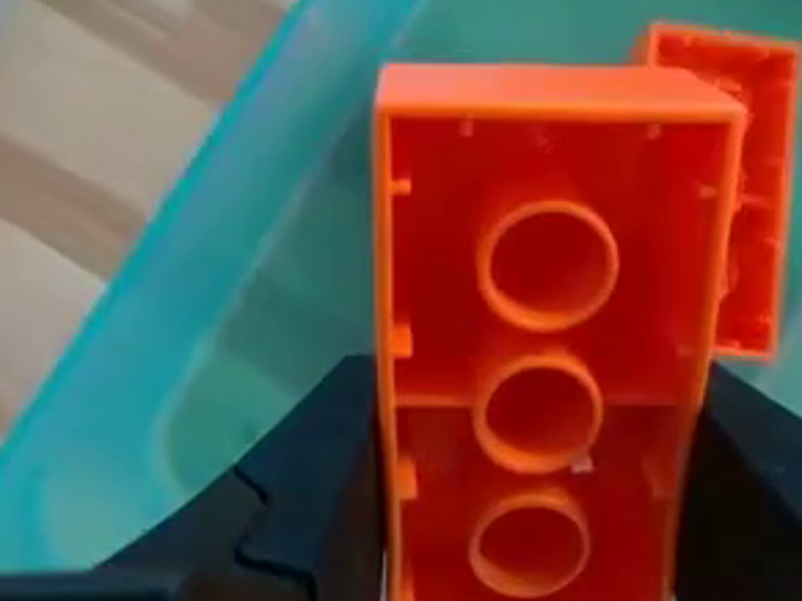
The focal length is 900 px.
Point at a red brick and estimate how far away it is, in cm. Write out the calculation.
Location: (544, 359)
Opposite edges: (376, 372), (706, 372)
Span in pixels = 706 - 376 = 330 px
True span: about 3.1 cm
Distance = focal length * true span / span in pixels = 900 * 3.1 / 330 = 8.5 cm
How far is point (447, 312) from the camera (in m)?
0.09
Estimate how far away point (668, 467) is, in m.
0.08
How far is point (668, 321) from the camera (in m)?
0.09
